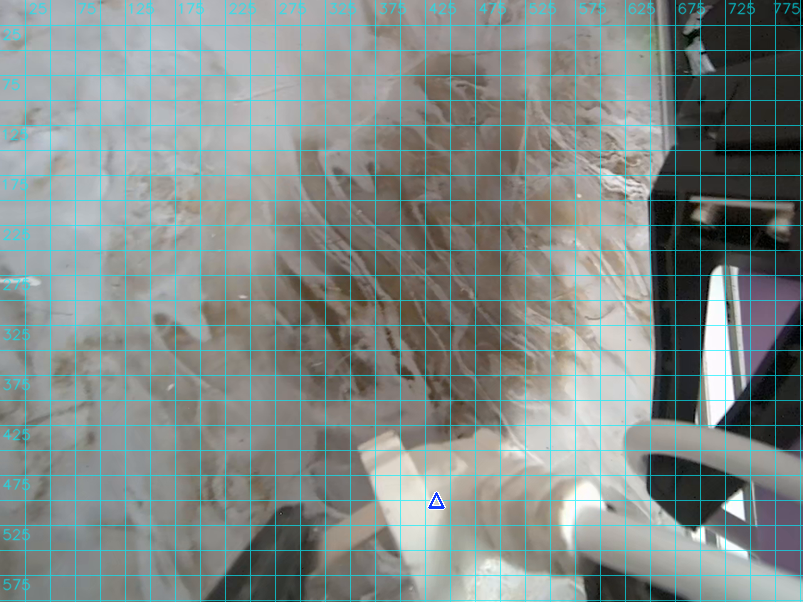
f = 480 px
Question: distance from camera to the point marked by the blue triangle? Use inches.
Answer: 3.8

